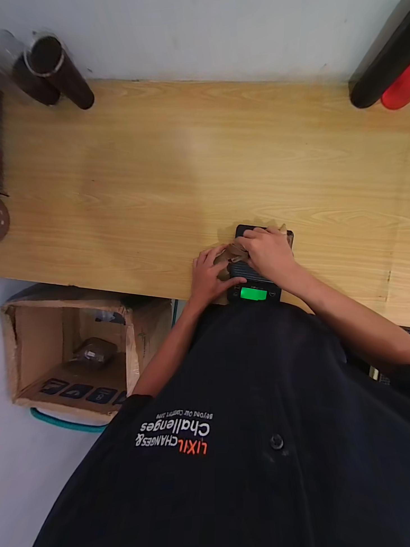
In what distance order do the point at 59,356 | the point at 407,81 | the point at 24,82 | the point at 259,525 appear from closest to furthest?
the point at 259,525, the point at 407,81, the point at 24,82, the point at 59,356

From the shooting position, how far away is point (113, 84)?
1.690ft

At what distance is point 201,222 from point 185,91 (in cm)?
32.9

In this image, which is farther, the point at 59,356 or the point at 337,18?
the point at 59,356

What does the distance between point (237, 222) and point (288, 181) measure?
15.4cm

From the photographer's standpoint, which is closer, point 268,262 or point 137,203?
point 268,262

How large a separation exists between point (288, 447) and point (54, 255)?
0.70 metres

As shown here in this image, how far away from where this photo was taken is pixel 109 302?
644mm

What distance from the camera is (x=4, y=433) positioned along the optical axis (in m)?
0.77

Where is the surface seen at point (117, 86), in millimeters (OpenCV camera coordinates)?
(-226, -484, 514)

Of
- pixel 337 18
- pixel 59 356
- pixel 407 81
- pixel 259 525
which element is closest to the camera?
pixel 259 525

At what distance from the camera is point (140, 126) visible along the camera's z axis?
519 mm

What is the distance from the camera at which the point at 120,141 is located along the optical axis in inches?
20.85

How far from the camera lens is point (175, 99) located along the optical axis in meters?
0.51

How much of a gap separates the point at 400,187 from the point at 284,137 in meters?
0.29

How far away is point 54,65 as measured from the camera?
1.329ft

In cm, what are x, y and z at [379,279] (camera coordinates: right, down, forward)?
(41.3, 1.4, 47.0)

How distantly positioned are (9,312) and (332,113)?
1122mm

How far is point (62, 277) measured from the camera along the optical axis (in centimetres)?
57.4

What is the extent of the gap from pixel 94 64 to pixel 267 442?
2.843 feet

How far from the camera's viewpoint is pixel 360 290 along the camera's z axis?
47.9cm

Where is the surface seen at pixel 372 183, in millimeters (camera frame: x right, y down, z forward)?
(394, -211, 466)
